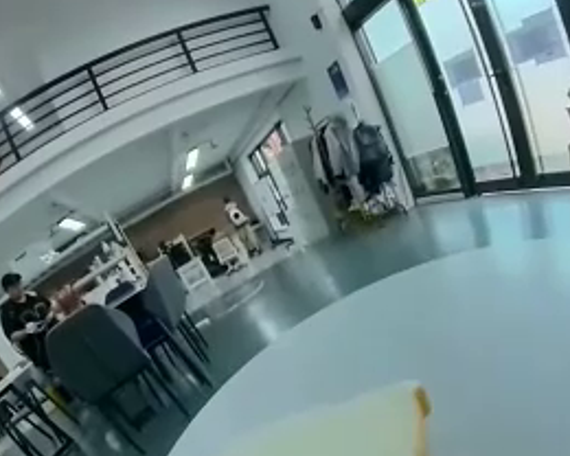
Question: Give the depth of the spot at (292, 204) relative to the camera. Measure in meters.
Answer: Approximately 5.25 m.

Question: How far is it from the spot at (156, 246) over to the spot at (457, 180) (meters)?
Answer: Just about 4.92 m.

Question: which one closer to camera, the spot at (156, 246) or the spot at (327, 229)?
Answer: It's the spot at (327, 229).

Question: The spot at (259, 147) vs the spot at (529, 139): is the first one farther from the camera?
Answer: yep

